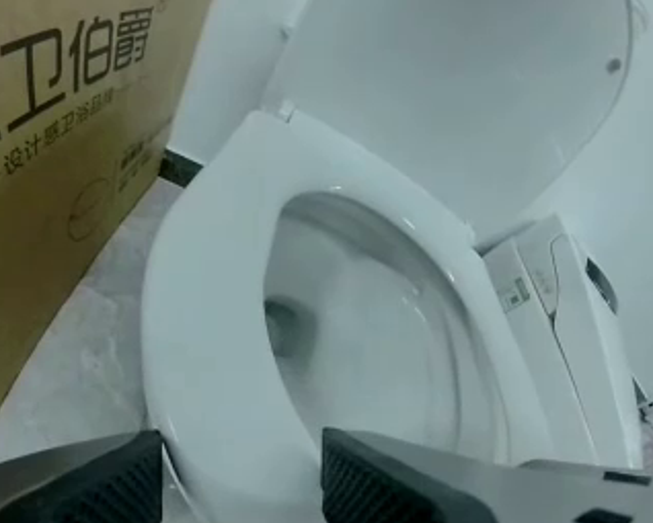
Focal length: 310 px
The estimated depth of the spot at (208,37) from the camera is 52.3 cm.
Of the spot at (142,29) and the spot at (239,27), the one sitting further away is the spot at (239,27).
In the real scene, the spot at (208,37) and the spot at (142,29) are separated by 28.0 cm, point to point.
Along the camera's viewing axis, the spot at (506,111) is 33.6 cm out.
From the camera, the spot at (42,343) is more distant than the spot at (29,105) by 19.2 cm.
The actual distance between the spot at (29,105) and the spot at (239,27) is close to 48.4 cm.
